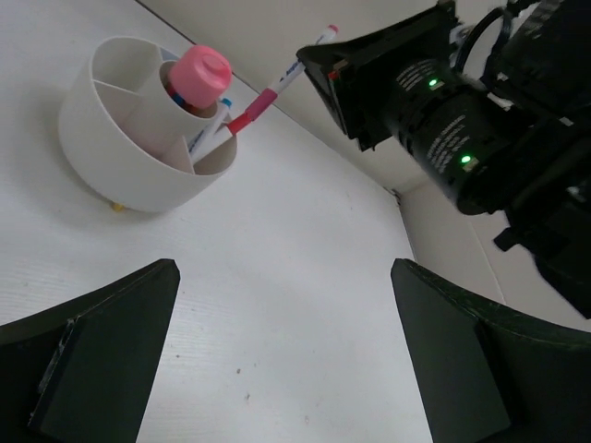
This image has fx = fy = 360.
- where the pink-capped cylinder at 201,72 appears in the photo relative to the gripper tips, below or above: Above.
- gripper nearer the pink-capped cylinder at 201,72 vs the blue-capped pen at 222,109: The pink-capped cylinder.
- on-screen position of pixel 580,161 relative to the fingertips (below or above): Above.
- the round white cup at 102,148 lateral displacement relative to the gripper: Left: 14.8 centimetres.
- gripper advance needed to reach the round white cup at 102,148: 14.5 centimetres.
